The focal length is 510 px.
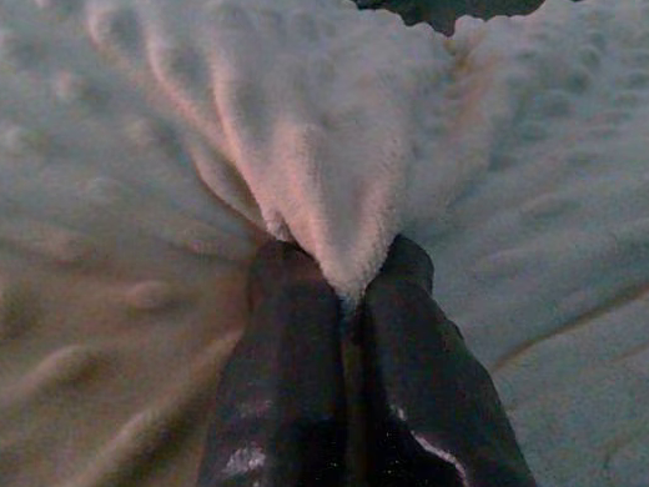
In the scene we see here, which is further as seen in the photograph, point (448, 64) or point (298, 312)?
point (448, 64)

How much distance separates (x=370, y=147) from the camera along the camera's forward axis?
0.10 metres

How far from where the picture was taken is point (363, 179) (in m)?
0.09

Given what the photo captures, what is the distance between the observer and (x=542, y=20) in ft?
0.53

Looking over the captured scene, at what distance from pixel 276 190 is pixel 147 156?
2.9 cm

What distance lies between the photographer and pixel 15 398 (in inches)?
2.93

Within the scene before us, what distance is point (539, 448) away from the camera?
82 mm

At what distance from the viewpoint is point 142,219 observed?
95mm

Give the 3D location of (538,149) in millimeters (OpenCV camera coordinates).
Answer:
(52, -23, 125)

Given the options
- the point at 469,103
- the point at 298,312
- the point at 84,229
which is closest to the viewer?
the point at 298,312

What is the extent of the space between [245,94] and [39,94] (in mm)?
41

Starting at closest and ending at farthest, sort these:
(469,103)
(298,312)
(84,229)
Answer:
(298,312) < (84,229) < (469,103)

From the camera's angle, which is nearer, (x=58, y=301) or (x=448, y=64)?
(x=58, y=301)

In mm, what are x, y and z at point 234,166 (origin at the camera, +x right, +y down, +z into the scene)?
(-18, -15, 98)

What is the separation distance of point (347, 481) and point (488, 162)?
8.0cm

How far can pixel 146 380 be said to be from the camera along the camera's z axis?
0.08 meters

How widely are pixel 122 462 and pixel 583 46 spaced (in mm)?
162

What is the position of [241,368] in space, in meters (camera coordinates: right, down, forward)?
(-0.011, 0.016, 0.064)

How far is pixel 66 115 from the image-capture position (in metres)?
0.10

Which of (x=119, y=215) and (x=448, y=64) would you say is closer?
(x=119, y=215)

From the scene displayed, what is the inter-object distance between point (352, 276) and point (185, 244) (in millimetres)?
36

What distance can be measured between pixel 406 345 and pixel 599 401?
0.04m

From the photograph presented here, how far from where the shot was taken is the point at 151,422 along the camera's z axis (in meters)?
0.08
